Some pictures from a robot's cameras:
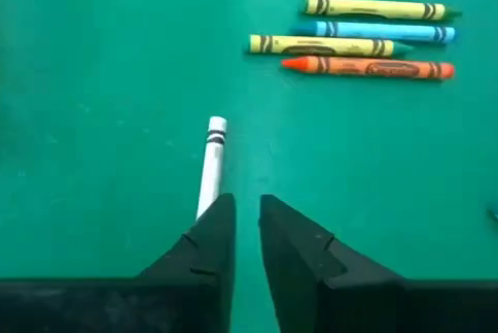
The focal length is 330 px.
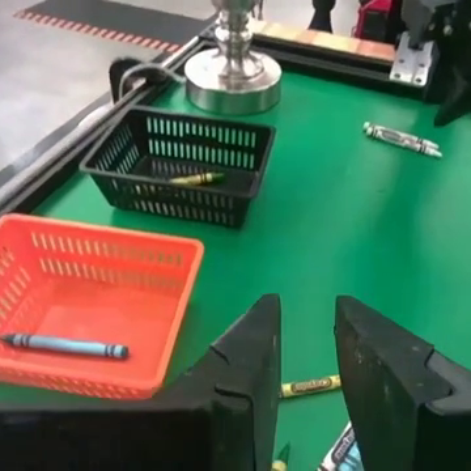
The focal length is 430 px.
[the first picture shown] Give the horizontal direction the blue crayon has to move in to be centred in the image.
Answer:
left
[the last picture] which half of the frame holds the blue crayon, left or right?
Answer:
left
